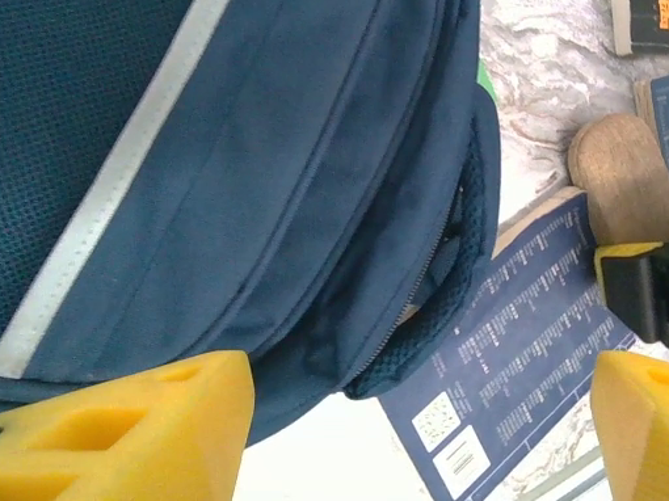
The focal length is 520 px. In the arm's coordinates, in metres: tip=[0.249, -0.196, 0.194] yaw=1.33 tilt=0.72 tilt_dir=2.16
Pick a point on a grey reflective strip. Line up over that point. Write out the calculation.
Grey reflective strip: pixel (21, 337)
Where the gripper would land: (258, 291)
Error right in the picture ≈ -0.072 m
Error up in the picture ≈ -0.007 m
Picture right, in the arm's axes = (cos(yaw), sin(yaw)) = (cos(1.33), sin(1.33)) = (0.238, 0.971)
Picture up, in the arm's axes = (-sin(yaw), cos(yaw)) = (-0.971, 0.238)
Move = error right × picture right + error up × picture up = -0.072 × (0.238, 0.971) + (-0.007) × (-0.971, 0.238) = (-0.010, -0.072) m
Target = tip + move = (0.249, -0.196) + (-0.010, -0.072) = (0.239, -0.268) m
Distance to move = √((-0.010)² + (-0.072)²) = 0.073 m
Lined up to begin with (within 0.02 m)? 0.073 ≥ 0.02, so no
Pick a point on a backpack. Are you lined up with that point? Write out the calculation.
Backpack: pixel (243, 139)
Where the gripper would land: (258, 291)
Error right in the picture ≈ -0.009 m
Error up in the picture ≈ 0.054 m
Picture right, in the arm's axes = (cos(yaw), sin(yaw)) = (cos(1.33), sin(1.33)) = (0.238, 0.971)
Picture up, in the arm's axes = (-sin(yaw), cos(yaw)) = (-0.971, 0.238)
Move = error right × picture right + error up × picture up = -0.009 × (0.238, 0.971) + 0.054 × (-0.971, 0.238) = (-0.055, 0.004) m
Target = tip + move = (0.249, -0.196) + (-0.055, 0.004) = (0.194, -0.192) m
Distance to move = √((-0.055)² + 0.004²) = 0.055 m
Lined up (within 0.02 m)? 0.055 ≥ 0.02, so no
